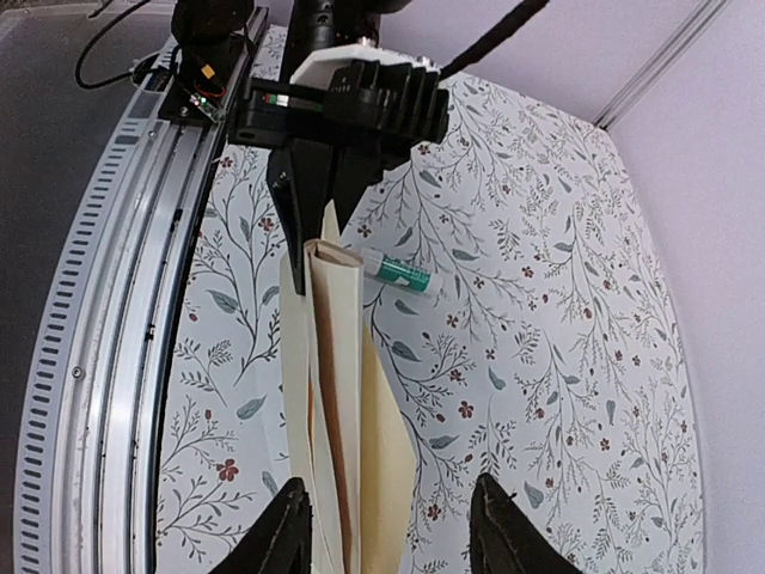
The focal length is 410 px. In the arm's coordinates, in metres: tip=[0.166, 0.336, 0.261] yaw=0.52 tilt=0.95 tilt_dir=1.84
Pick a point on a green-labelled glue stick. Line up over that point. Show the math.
Green-labelled glue stick: pixel (384, 268)
Going straight down, the gripper lands at: (292, 478)
Gap right in the picture ~ 0.077 m
Gap up in the picture ~ 0.198 m
Picture right, in the arm's axes = (cos(yaw), sin(yaw)) = (cos(0.52), sin(0.52)) = (0.868, 0.497)
Picture up, in the arm's axes = (-sin(yaw), cos(yaw)) = (-0.497, 0.868)
Move = gap right * picture right + gap up * picture up = 0.077 * (0.868, 0.497) + 0.198 * (-0.497, 0.868) = (-0.032, 0.210) m
New position = tip + move = (0.166, 0.336) + (-0.032, 0.210) = (0.134, 0.546) m
Distance to move = sqrt((-0.032)**2 + 0.210**2) = 0.212 m
Lined up to begin with (within 0.02 m)? 0.212 >= 0.02, so no
